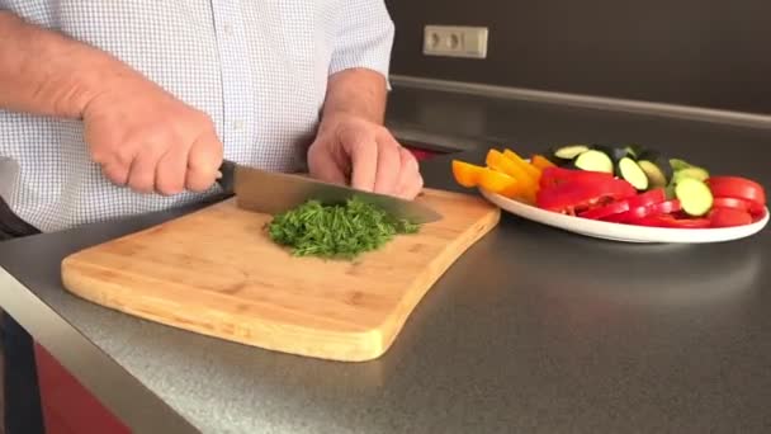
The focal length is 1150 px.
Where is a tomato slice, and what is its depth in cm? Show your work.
Position in the image: (737, 189)
Edges: (706, 182), (765, 196)
Size in the image = √((765 - 706)² + (196 - 182)²) = 61 px
Physical size ≈ 5.6 cm
Distance = focal length × physical size / size in the image = 1150 × 5.6 / 61 = 105.6 cm
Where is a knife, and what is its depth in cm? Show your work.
Position in the image: (303, 190)
Edges: (217, 180), (440, 216)
Size in the image = √((440 - 217)² + (216 - 180)²) = 226 px
Physical size ≈ 20.4 cm
Distance = focal length × physical size / size in the image = 1150 × 20.4 / 226 = 103.8 cm
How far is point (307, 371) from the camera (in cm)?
80.8
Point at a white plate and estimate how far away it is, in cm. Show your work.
Position in the image: (624, 229)
Edges: (479, 190), (758, 231)
Size in the image = √((758 - 479)² + (231 - 190)²) = 282 px
Physical size ≈ 25.1 cm
Distance = focal length × physical size / size in the image = 1150 × 25.1 / 282 = 102.4 cm
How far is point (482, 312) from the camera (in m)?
0.895
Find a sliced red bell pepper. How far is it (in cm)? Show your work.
Position in the image: (582, 194)
Edges: (537, 201), (633, 188)
Size in the image = √((633 - 537)² + (201 - 188)²) = 97 px
Physical size ≈ 8.8 cm
Distance = focal length × physical size / size in the image = 1150 × 8.8 / 97 = 104.3 cm
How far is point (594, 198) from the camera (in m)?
1.039
